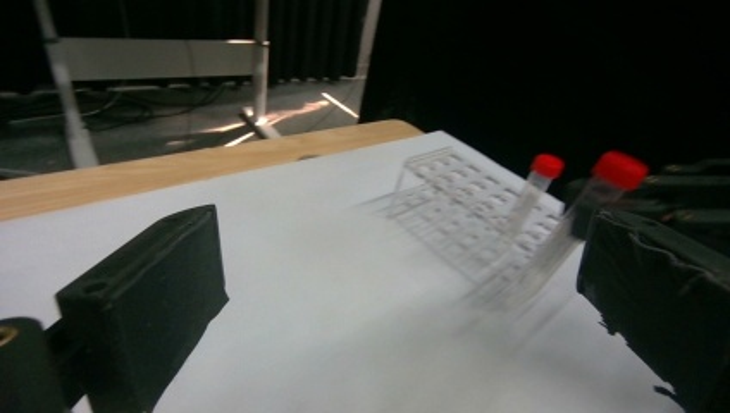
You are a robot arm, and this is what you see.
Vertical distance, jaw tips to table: 17 cm
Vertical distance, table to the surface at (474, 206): 7 cm
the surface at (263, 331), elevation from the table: 0 cm
